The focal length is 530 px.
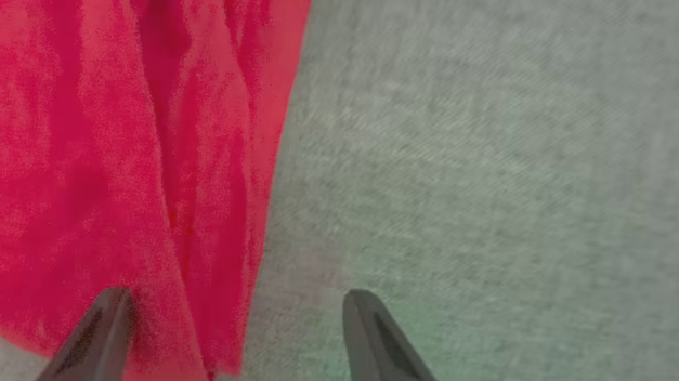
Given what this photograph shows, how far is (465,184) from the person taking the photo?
0.413ft

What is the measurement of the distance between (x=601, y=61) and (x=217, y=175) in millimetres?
93

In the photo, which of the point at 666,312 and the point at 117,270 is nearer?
the point at 117,270

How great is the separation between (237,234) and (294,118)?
0.029m

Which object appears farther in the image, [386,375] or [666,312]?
[666,312]

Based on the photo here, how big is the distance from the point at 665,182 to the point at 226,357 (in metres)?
0.108

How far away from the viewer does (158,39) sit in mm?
102

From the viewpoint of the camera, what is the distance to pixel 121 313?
0.089m

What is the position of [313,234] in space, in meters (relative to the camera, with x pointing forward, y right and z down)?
(0.116, -0.006, 0.009)

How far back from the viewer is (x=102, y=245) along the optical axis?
0.326 ft

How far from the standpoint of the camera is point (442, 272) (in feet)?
0.404

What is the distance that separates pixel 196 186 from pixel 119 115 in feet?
0.066

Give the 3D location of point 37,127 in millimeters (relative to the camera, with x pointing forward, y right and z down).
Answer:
(98, -60, -13)

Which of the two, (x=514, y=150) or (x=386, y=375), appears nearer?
(x=386, y=375)

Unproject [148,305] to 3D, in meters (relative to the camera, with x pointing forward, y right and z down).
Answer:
(0.099, -0.037, 0.023)

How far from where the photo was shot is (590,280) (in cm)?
13.2

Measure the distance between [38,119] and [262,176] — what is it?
1.85 inches

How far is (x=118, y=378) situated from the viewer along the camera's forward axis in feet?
0.278

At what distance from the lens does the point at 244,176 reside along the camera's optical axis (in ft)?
0.342

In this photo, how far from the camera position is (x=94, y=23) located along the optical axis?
9.6 centimetres

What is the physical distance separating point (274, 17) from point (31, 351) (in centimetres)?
8.5
